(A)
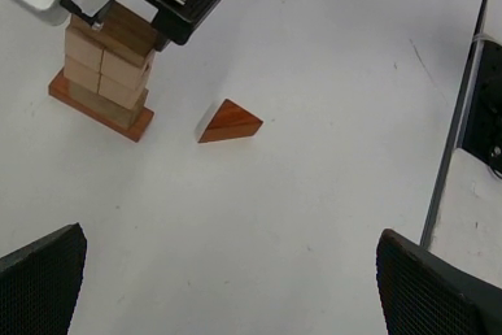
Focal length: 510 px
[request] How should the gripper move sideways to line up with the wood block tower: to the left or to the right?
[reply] left
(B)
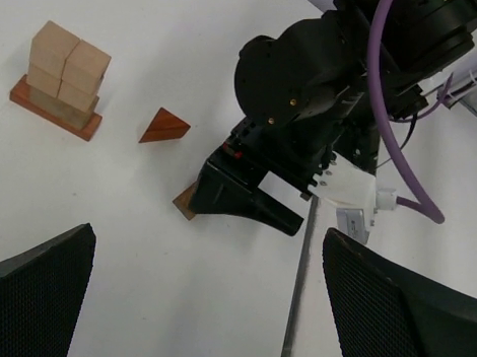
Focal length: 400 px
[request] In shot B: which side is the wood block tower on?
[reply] left
